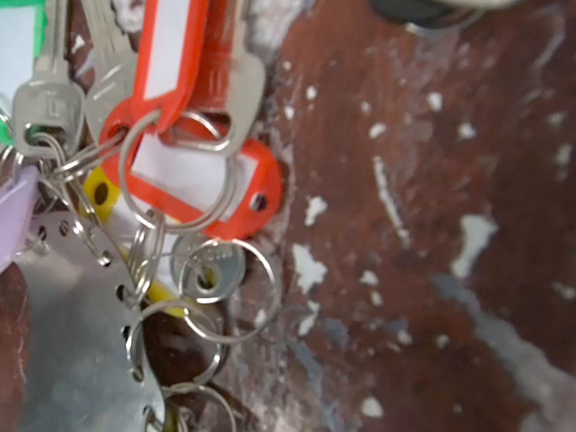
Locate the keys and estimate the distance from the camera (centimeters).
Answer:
(138,108), 10.5 centimeters

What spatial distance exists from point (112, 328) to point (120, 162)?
4.1cm

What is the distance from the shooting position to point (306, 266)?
0.100 metres

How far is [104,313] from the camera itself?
10.8 cm

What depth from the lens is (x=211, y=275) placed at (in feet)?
0.341

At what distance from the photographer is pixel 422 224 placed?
0.307ft

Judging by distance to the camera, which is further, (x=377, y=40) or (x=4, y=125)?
(x=4, y=125)

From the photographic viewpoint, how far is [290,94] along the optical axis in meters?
0.101

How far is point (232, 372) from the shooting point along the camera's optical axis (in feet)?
0.345

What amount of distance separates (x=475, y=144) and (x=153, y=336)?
79 mm

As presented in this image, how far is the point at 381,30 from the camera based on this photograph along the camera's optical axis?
0.316ft

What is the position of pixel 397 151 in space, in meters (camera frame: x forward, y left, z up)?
(0.095, -0.018, 0.010)

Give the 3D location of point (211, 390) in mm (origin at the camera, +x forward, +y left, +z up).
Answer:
(105, 18, -40)

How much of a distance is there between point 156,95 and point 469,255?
0.069 metres

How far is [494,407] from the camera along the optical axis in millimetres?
90

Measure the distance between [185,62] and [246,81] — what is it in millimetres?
14

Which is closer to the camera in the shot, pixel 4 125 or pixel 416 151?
pixel 416 151
